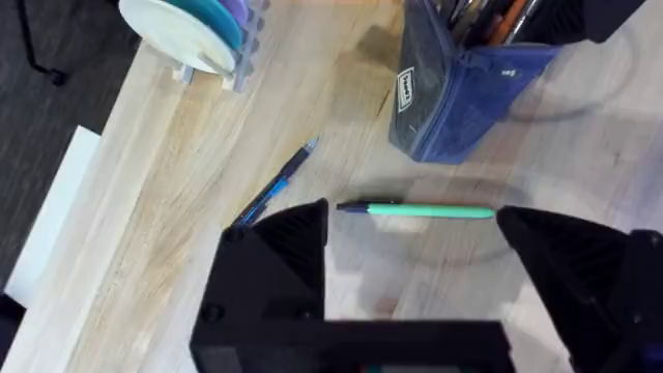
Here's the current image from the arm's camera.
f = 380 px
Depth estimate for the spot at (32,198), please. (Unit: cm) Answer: 163.0 cm from the camera.
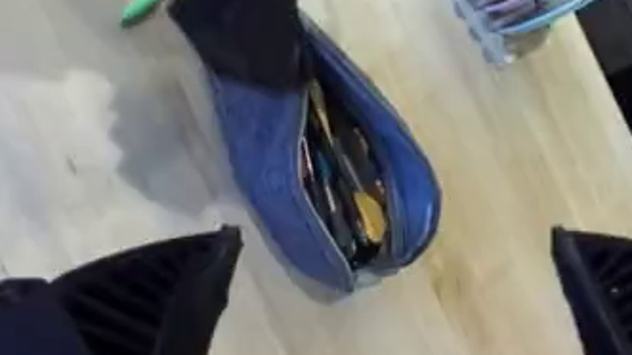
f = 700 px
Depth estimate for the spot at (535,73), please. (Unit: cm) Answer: 68.1 cm from the camera.
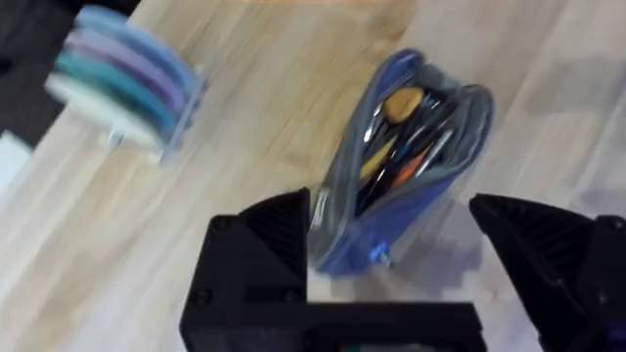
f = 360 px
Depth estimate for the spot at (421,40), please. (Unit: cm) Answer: 40.0 cm from the camera.
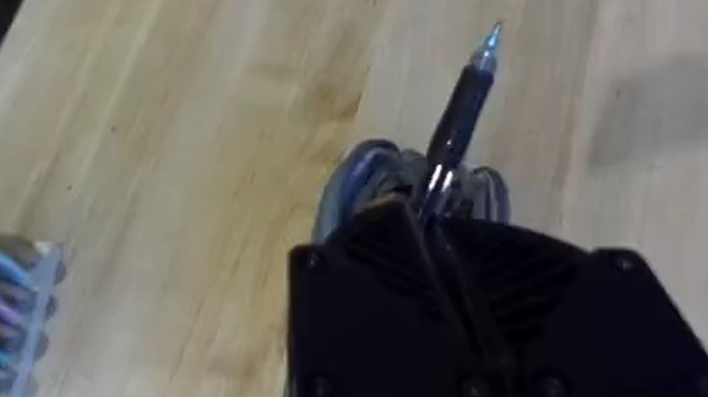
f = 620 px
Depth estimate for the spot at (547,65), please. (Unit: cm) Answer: 42.1 cm from the camera.
